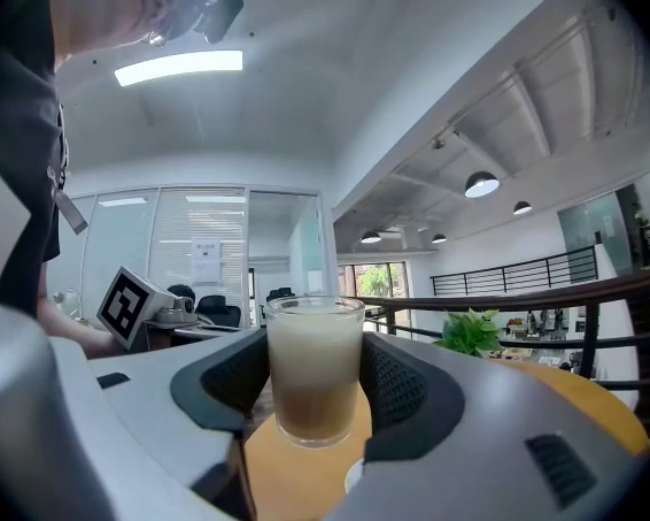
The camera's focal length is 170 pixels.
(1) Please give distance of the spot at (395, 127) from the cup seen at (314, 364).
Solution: 1.63m
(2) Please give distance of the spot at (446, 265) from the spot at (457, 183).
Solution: 3.45m
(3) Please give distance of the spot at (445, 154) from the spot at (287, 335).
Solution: 4.74m
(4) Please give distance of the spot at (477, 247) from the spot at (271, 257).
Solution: 7.03m
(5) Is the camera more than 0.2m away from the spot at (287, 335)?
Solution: no
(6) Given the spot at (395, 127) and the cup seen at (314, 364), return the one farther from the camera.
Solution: the spot at (395, 127)
